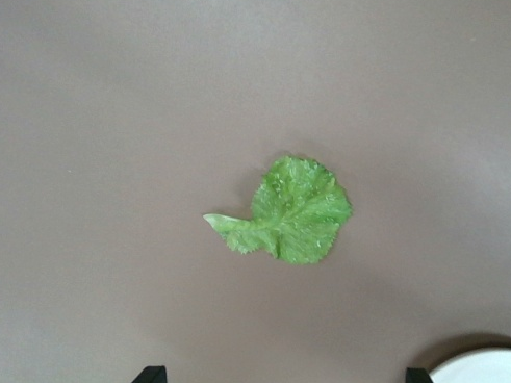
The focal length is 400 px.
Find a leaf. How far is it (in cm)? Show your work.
Location: (302, 207)
Edges: (242, 252), (337, 181)
Size in the image = sqrt((337 - 242)^2 + (252 - 181)^2) = 119 px
Physical size ≈ 14.6 cm
Depth = focal length * physical size / size in the image = 400 * 14.6 / 119 = 49.1 cm
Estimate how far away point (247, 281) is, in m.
0.517
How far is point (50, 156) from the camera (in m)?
0.469
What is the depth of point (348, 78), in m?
0.429
